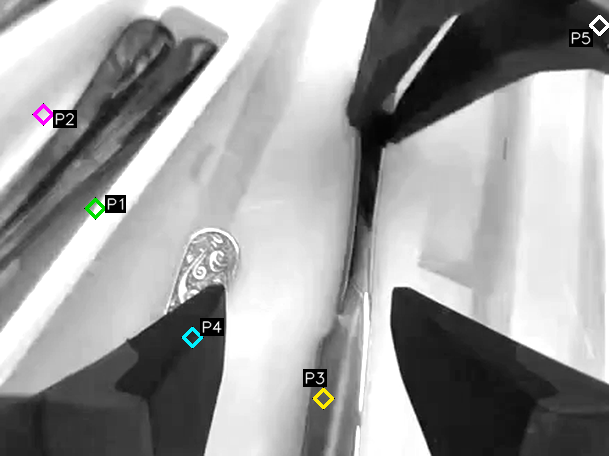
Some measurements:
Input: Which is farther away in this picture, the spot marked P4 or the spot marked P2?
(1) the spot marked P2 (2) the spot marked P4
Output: 1
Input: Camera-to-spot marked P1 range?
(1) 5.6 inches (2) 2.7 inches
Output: 1
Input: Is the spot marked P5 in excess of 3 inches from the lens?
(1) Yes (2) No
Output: 1
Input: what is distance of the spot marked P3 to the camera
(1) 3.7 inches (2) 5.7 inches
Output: 2
